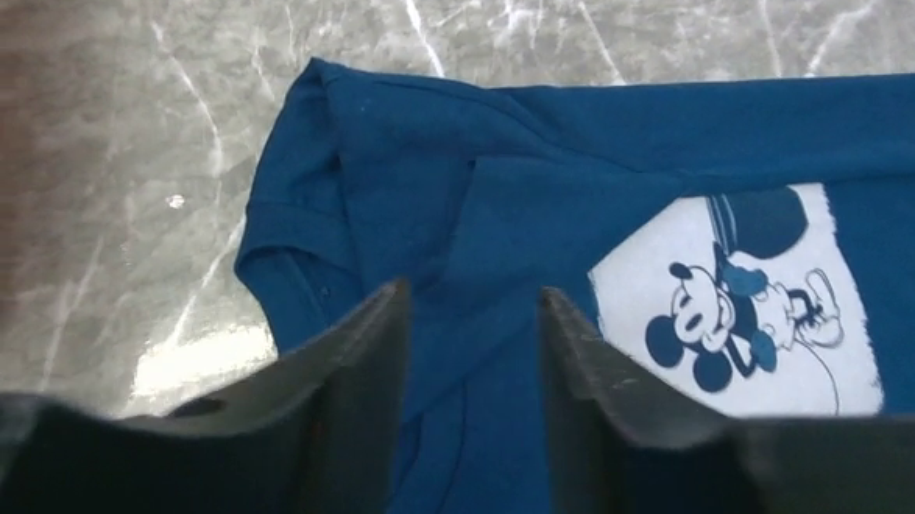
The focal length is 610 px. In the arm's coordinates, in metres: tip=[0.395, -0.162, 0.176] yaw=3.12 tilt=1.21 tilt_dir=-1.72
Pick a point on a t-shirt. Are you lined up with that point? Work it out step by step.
T-shirt: pixel (781, 242)
Where the gripper would land if lowered vertically: (383, 356)
Offset right in the picture ≈ 0.244 m
Offset up in the picture ≈ 0.079 m
Picture right, in the arm's axes = (cos(yaw), sin(yaw)) = (cos(3.12), sin(3.12)) = (-1.000, 0.022)
Picture up, in the arm's axes = (-sin(yaw), cos(yaw)) = (-0.022, -1.000)
Move = offset right * picture right + offset up * picture up = 0.244 * (-1.000, 0.022) + 0.079 * (-0.022, -1.000) = (-0.246, -0.074) m
Goal = tip + move = (0.395, -0.162) + (-0.246, -0.074) = (0.149, -0.236) m
Length of the move = sqrt((-0.246)^2 + (-0.074)^2) = 0.257 m
Lined up (within 0.02 m)? 0.257 >= 0.02, so no
